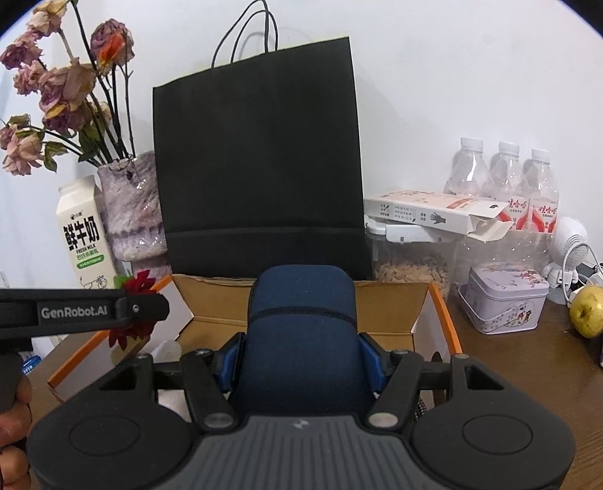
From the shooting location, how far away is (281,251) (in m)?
0.312

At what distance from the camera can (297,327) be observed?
124 millimetres

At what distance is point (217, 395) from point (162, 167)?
0.325 m

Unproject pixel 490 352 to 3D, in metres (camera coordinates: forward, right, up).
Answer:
(0.255, 0.212, -0.091)

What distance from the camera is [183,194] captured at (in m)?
0.311

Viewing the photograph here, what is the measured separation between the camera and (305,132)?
0.251m

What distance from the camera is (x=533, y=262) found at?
311 mm

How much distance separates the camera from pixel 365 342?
0.401ft

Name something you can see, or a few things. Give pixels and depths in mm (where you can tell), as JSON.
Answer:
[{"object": "yellow-green fruit", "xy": [586, 311]}, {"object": "black paper bag", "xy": [260, 158], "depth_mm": 275}, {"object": "dark blue zip case", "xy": [301, 320], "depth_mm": 128}, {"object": "tin", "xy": [505, 301], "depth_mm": 260}]

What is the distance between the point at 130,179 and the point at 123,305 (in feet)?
0.878

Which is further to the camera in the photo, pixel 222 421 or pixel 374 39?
pixel 374 39

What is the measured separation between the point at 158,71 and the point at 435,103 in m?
0.445

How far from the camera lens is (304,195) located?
0.279 meters

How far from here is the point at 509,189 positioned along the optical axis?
300mm

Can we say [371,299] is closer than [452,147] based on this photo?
Yes

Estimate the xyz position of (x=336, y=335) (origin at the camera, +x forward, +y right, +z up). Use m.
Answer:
(0.121, 0.015, -0.028)

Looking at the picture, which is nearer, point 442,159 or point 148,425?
point 148,425

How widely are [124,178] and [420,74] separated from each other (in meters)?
0.424
